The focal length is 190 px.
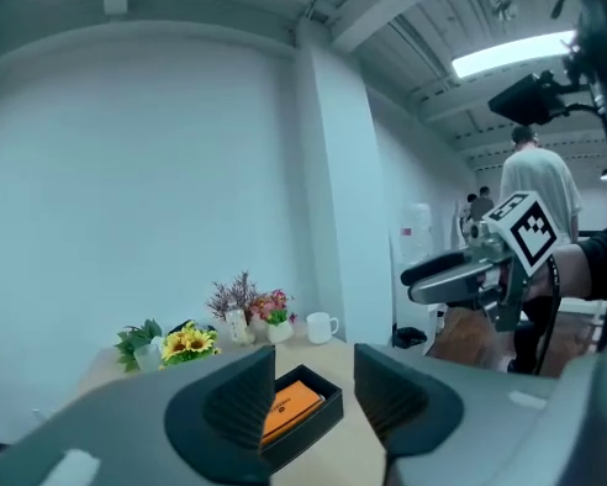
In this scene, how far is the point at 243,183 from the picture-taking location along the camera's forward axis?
101.7 cm

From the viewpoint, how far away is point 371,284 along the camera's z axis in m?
1.138

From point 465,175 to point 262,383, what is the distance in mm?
5337

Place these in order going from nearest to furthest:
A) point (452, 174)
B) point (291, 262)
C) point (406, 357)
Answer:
point (406, 357), point (291, 262), point (452, 174)

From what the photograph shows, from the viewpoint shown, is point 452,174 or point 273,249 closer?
point 273,249

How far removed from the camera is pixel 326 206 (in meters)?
1.082

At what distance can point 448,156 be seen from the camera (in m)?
2.856

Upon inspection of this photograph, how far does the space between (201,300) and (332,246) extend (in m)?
0.772

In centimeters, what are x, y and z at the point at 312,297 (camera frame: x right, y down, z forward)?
(6.0, 36.9, 121.1)

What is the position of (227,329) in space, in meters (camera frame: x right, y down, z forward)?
(-0.365, 0.407, 0.798)

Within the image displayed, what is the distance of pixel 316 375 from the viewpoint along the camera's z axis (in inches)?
13.77

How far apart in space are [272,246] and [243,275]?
429mm

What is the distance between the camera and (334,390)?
0.988 feet

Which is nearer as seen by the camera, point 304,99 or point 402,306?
point 304,99

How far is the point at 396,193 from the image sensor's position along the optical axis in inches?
72.87

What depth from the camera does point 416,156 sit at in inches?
84.72

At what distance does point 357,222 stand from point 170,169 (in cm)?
107.0

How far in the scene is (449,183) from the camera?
274.5 cm

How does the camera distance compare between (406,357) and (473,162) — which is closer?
(406,357)

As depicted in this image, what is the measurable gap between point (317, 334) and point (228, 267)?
1.985ft

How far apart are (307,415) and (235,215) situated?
37.15 inches

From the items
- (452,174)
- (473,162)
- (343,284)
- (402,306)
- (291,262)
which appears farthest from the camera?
(473,162)

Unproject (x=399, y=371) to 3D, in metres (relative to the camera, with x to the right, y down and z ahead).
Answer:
(0.037, 0.050, 0.057)
